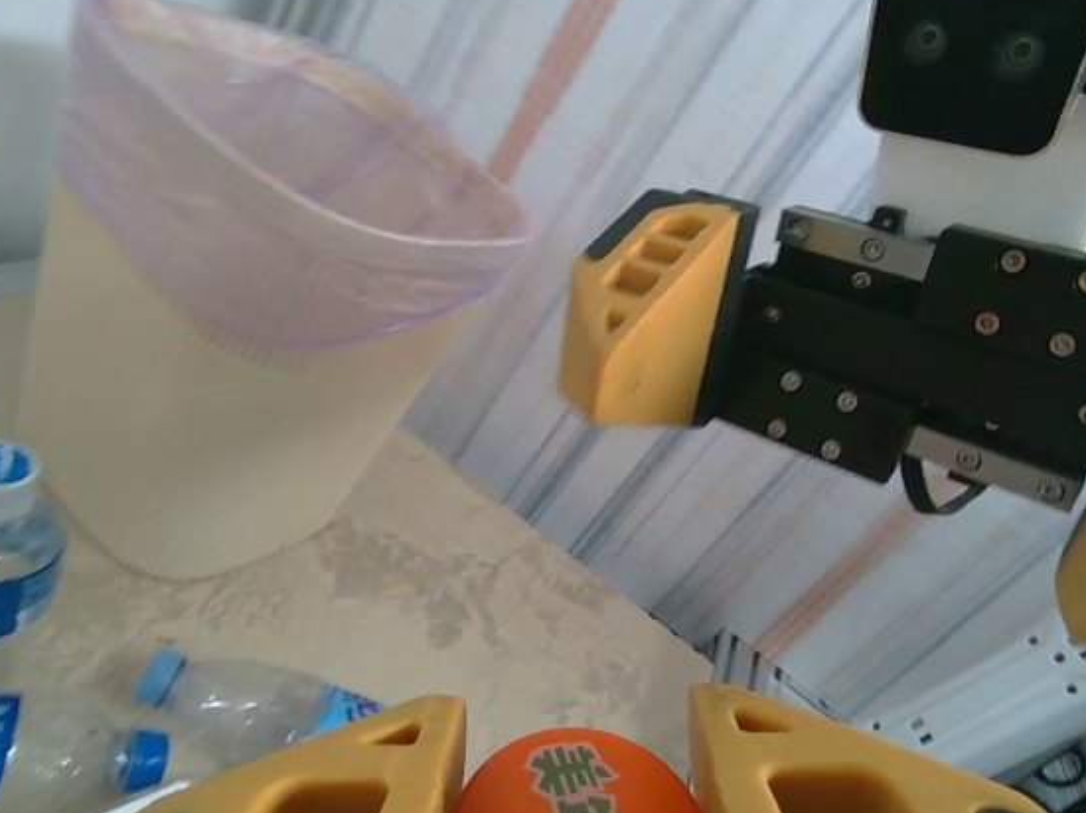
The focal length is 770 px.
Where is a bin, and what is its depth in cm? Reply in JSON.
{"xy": [277, 243], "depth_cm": 36.4}
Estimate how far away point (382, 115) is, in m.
0.580
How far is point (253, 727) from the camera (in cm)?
44.2
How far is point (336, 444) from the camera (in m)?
0.490
